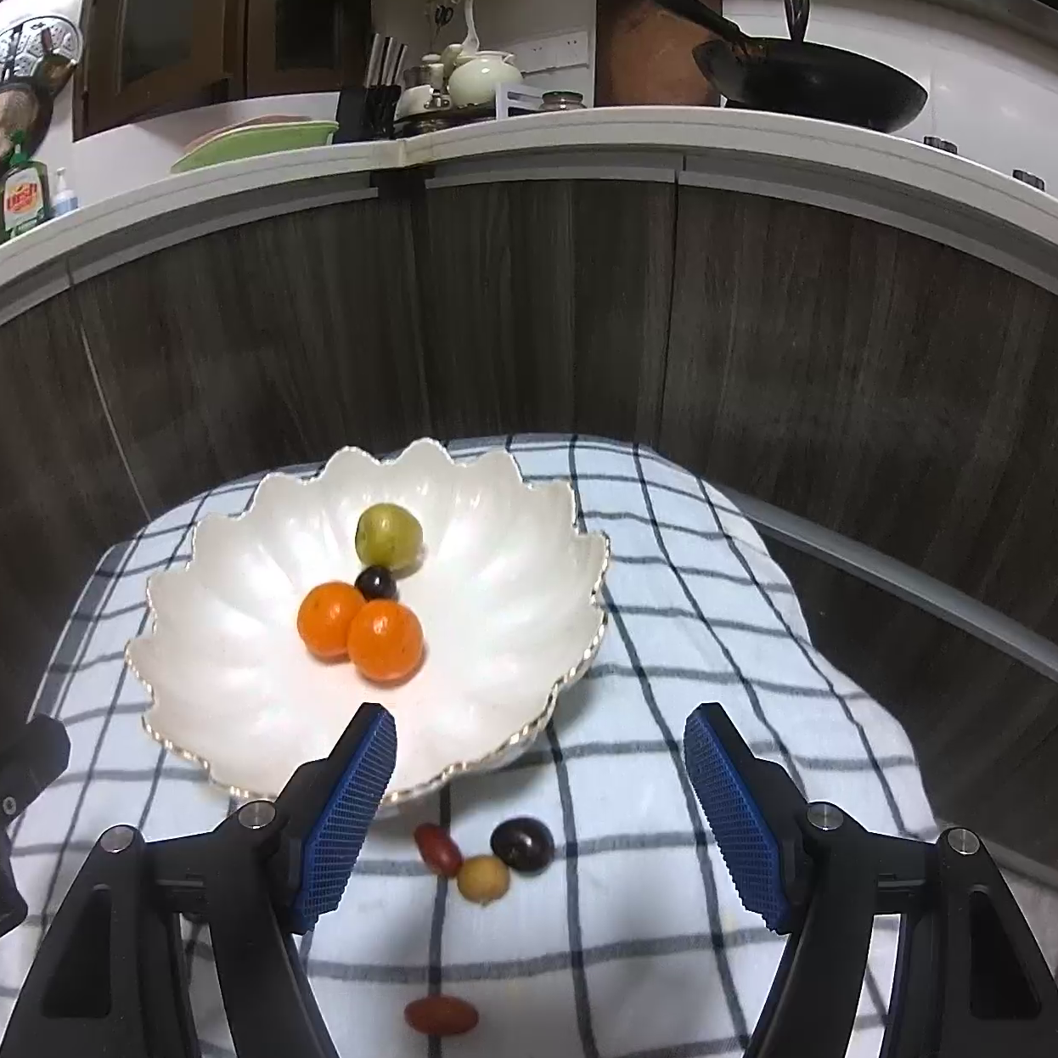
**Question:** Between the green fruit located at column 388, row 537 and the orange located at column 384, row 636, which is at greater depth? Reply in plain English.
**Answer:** Between the green fruit located at column 388, row 537 and the orange located at column 384, row 636, the greater distance from the camera belongs to the green fruit.

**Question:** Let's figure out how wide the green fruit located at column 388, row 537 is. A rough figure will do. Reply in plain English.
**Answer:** Edge to edge, the green fruit located at column 388, row 537 spans 5 cm.

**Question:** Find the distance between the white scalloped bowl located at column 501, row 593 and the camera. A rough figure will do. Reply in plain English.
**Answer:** The white scalloped bowl located at column 501, row 593 sits 34 cm from the camera.

